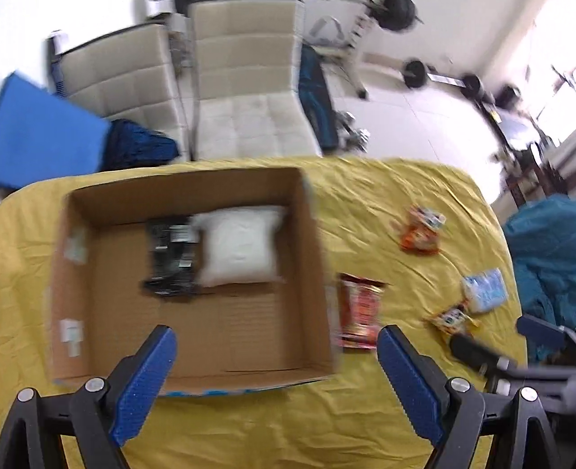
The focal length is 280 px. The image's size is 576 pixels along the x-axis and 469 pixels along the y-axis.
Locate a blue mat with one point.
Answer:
(36, 134)

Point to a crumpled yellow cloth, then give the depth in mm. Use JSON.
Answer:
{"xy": [274, 430], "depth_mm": 305}

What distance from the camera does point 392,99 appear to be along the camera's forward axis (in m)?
1.828

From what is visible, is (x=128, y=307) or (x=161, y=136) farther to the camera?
(x=161, y=136)

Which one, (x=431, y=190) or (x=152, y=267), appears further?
(x=431, y=190)

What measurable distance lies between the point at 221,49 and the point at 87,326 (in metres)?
0.948

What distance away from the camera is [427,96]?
1.967m

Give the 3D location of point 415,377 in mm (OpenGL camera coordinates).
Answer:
(44, -48, -77)

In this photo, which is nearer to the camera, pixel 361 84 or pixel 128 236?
pixel 128 236

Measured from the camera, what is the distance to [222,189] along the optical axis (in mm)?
358

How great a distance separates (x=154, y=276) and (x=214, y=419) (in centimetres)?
21.8

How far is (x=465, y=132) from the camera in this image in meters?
1.852

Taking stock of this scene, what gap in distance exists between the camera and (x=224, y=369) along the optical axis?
0.330 meters

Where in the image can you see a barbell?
(397, 8)

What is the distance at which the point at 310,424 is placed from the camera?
314mm

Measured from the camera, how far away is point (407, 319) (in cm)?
40.0

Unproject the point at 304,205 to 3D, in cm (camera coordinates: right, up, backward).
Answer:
(2.1, 3.5, -33.8)

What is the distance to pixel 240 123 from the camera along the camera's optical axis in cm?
93.1

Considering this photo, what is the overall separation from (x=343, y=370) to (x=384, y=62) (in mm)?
2558

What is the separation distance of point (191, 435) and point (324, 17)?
2.311m
